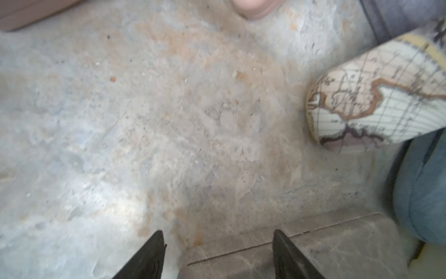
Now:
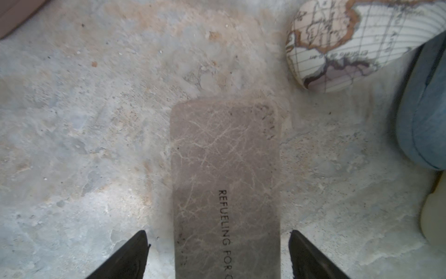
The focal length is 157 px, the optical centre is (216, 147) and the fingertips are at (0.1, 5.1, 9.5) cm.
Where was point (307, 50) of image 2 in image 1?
[329, 113]
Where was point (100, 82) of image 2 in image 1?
[115, 98]
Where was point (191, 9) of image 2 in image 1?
[223, 46]
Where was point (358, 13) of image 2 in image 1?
[381, 93]
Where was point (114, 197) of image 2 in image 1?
[106, 225]
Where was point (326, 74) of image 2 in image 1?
[344, 139]
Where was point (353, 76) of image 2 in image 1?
[368, 146]
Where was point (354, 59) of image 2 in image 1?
[371, 132]
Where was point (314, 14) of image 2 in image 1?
[341, 83]
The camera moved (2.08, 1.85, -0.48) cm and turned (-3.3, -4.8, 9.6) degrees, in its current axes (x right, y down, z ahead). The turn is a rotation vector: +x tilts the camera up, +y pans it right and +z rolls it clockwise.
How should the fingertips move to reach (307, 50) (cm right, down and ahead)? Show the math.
In image 1: (329, 113)
Lens distortion: small
Without the rotation = (329, 113) rotated by (3.3, 4.8, -9.6) degrees = (344, 80)
Shift in x = 344 − 307 = 37 px
Pixels from centre = 344 − 216 = 128 px
Depth = (focal length × move right − pixels from centre × move ahead) / shift = (157 × 2.08 − 128 × (-0.48)) / 37 = (326.56 − (-61.44)) / 37 = 388 / 37 = 10.5 cm
Right of the camera ≈ 6.1 cm
Down from the camera ≈ -6.1 cm
Offset = (right, down, depth) − fingertips = (6.1, -6.1, 10.5) − (0.1, 5.1, 9.5) = (6.0, -11.2, 1.0) cm
Between the fingers? no
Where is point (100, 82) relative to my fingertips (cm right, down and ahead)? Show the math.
In image 1: (115, 98)
Lens distortion: small
Without the rotation = (115, 98) rotated by (3.3, 4.8, -9.6) degrees = (124, 107)
Shift in y = 107 − 82 = 25 px
Pixels from centre = 107 − 147 = -40 px
Depth = (focal length × move down − pixels from centre × move ahead) / shift = (157 × 1.85 − (-40) × (-0.48)) / 25 = (290.45 − 19.2) / 25 = 271.25 / 25 = 10.8 cm
Right of the camera ≈ -8.0 cm
Down from the camera ≈ -4.2 cm
Offset = (right, down, depth) − fingertips = (-8.0, -4.2, 10.8) − (0.1, 5.1, 9.5) = (-8.1, -9.3, 1.3) cm
Between the fingers? no
